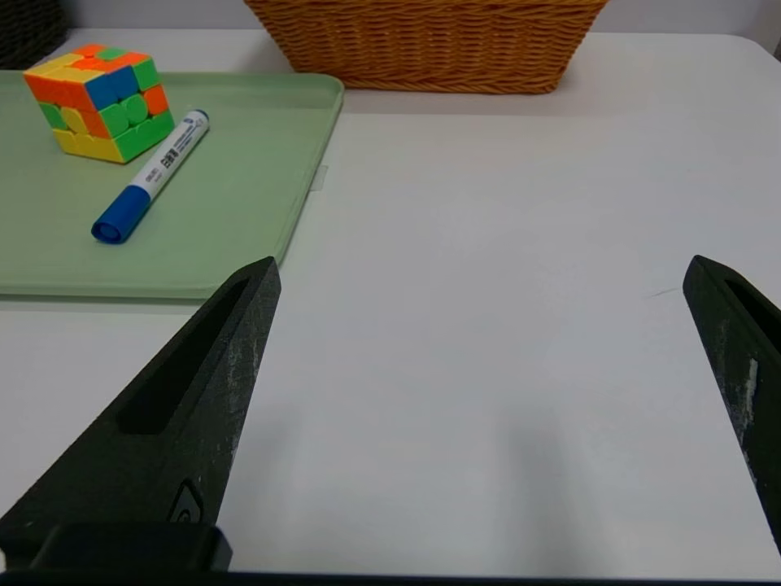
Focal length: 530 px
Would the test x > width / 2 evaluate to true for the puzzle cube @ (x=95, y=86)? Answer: no
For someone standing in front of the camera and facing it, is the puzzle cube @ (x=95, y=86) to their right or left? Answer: right
